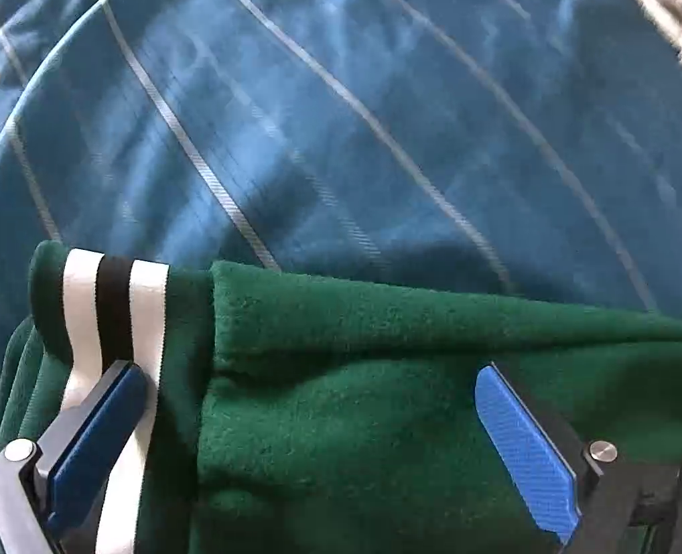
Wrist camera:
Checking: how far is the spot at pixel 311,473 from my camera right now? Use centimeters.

About 11.3 cm

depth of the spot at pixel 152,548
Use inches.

About 3.9 in

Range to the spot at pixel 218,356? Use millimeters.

About 119 mm

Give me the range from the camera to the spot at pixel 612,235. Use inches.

About 6.5 in

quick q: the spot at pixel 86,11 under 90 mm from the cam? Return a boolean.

False

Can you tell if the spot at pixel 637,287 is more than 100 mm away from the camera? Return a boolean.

True

